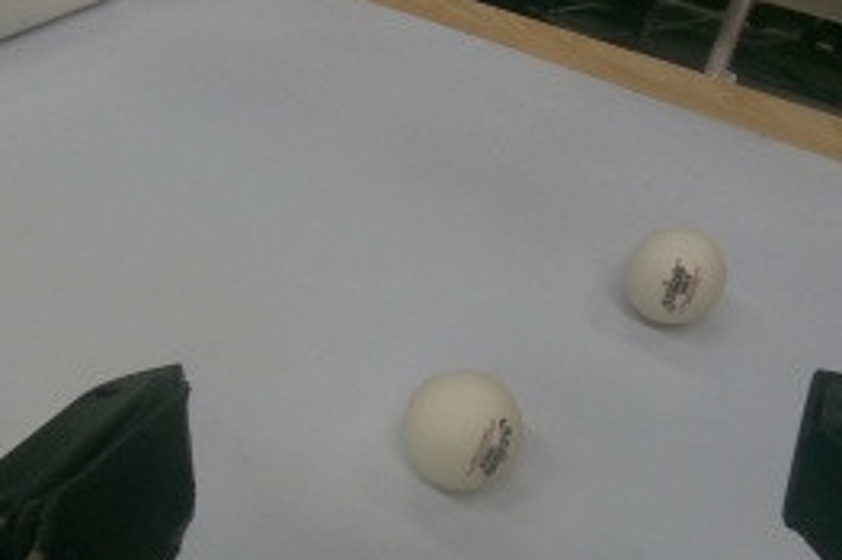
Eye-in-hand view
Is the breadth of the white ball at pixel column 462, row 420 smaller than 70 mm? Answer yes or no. Yes.
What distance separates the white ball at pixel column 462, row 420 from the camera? 21.8 cm.
